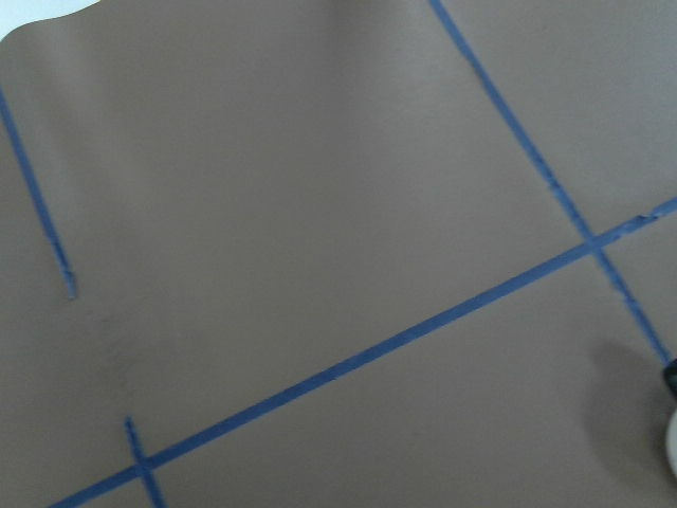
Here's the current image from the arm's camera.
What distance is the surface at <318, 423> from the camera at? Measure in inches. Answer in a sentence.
Measured from the camera, the surface at <318, 423> is 15.0 in away.
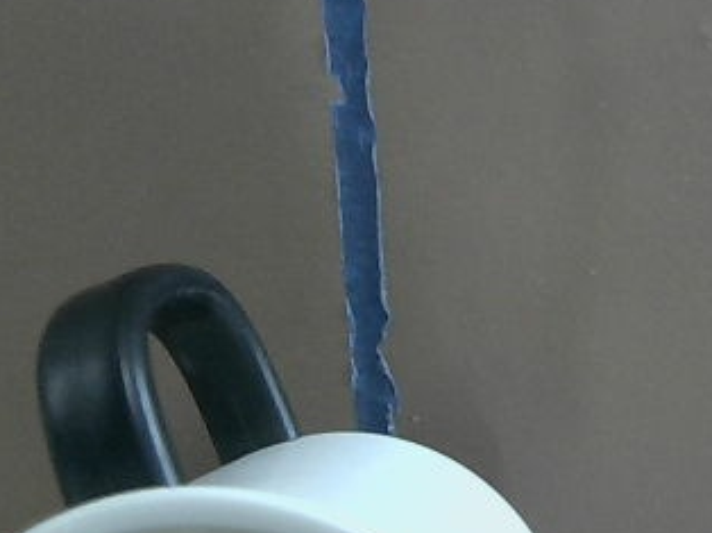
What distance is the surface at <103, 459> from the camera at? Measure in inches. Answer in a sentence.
Measured from the camera, the surface at <103, 459> is 5.5 in away.
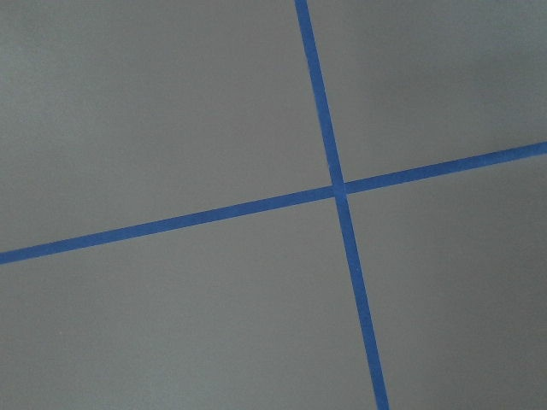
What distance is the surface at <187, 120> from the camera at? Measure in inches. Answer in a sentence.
Measured from the camera, the surface at <187, 120> is 13.2 in away.
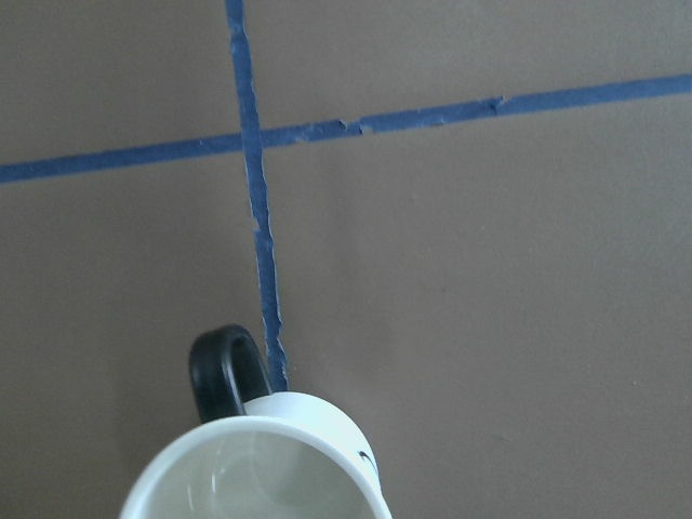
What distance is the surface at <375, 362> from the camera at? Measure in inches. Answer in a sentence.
Measured from the camera, the surface at <375, 362> is 11.1 in away.
